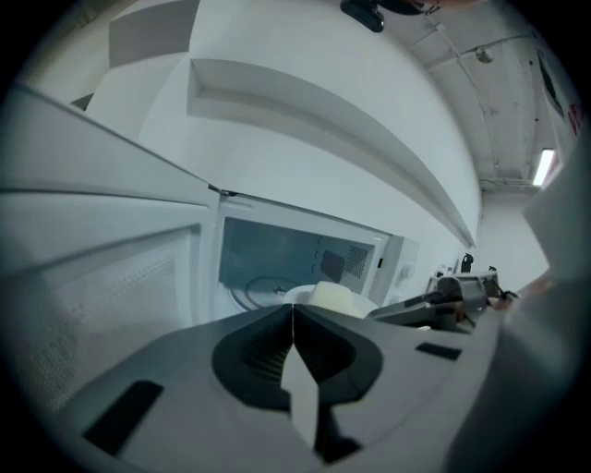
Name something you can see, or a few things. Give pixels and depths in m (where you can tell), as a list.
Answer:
- food (332, 297)
- white shelf (323, 121): 0.495 m

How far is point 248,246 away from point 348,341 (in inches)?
15.91

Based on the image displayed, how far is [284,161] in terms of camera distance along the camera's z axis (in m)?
0.480

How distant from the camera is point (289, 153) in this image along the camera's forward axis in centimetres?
48.0

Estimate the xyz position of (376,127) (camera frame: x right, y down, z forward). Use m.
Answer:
(0.337, -0.461, 0.446)

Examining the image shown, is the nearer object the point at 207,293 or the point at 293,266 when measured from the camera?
the point at 207,293

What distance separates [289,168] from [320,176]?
0.439 feet

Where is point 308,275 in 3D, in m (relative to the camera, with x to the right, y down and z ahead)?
(0.047, 0.138, 0.482)

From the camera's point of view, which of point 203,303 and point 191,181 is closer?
point 191,181

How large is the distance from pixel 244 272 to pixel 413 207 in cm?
108.7

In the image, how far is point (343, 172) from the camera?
0.565 metres

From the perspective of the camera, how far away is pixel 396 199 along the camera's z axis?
0.709 m

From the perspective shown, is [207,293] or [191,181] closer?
[191,181]

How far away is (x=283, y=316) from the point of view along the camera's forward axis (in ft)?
0.301

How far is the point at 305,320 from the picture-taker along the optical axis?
3.50 inches

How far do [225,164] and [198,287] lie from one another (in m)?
0.442

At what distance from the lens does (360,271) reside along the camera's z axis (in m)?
0.287

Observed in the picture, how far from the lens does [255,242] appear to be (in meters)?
0.427
